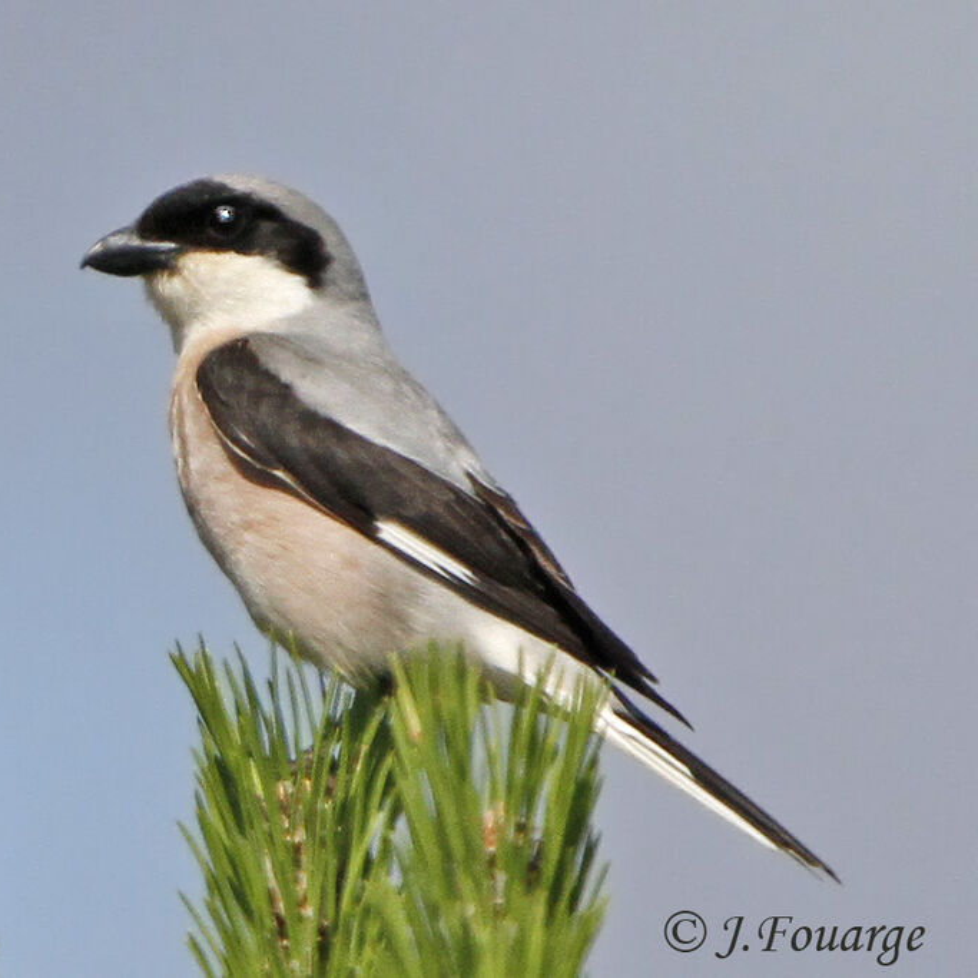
- Ranking pixel column 238, row 722 and pixel column 374, row 662 by distance from the camera, which comes out farther?
- pixel column 374, row 662
- Find the distance between pixel column 238, row 722 and the bird @ column 364, row 478. Roughly is fine.
- 17 cm
- Let me know the depth of the bird @ column 364, row 478. Roughly is fine.
- 52 cm
- How far does the camera sit from pixel column 338, row 509? Roughly is fine.
- 52 cm
- Find out if pixel column 305, row 519 is farther than 120 cm from the camera
(yes/no)
- no
